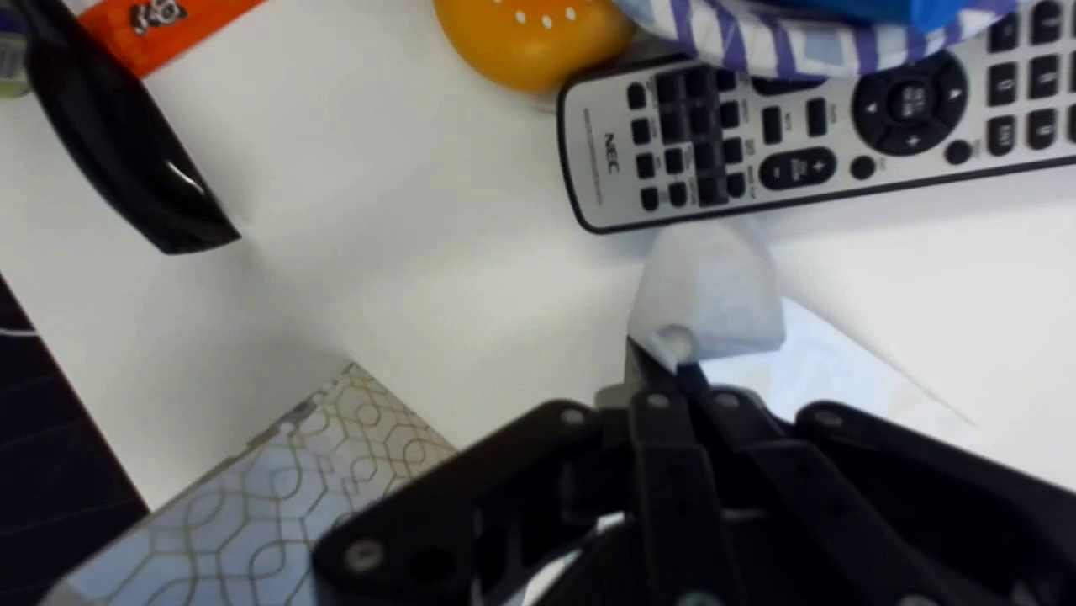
Does the white tissue measure less than 2 centimetres from side to side? True or false? -> False
Which lies at the greater depth: the remote or the white tissue? -> The remote
Distance from the white tissue at (709, 290) to the remote at (816, 125)? -> 7.2 centimetres
